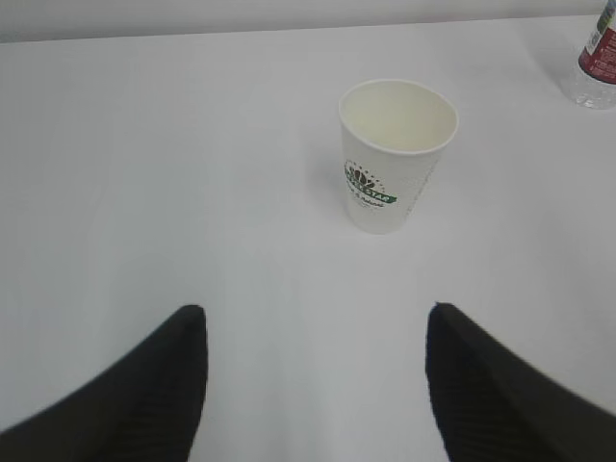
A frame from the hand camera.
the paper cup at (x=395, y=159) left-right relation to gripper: Right.
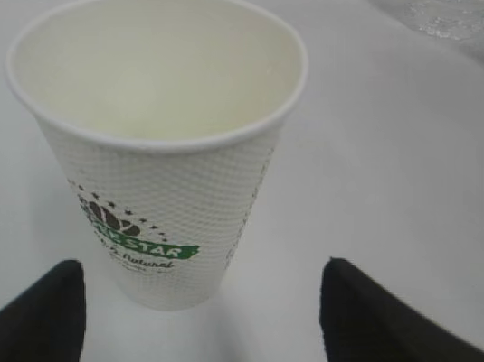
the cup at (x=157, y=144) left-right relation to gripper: Left.
